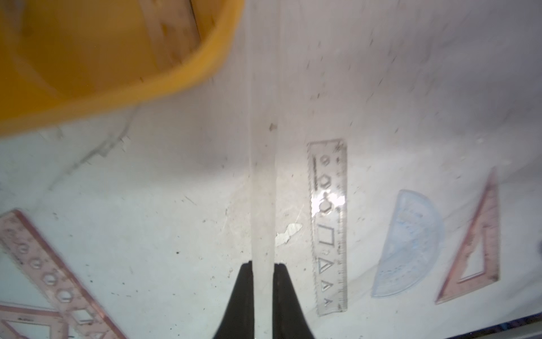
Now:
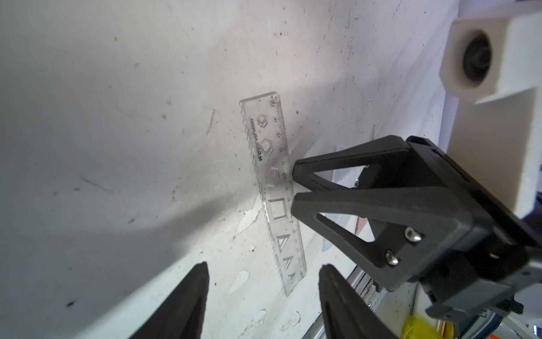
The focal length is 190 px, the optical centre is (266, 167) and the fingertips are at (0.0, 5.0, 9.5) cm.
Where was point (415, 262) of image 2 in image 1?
out of view
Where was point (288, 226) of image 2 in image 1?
[333, 255]
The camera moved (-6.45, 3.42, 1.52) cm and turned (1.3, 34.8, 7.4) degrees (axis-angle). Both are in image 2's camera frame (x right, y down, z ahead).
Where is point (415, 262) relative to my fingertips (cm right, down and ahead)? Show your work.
In image 1: out of view, so can't triangulate
Depth by eye ~ 10.7 cm
Right of the camera ~ 8.4 cm
Down from the camera ~ 5.0 cm
From the fingertips = (right, down, depth) - fingertips = (8.4, 5.0, 10.7) - (0.0, 5.0, 9.5) = (8.4, 0.0, 1.2) cm
Between the fingers? no
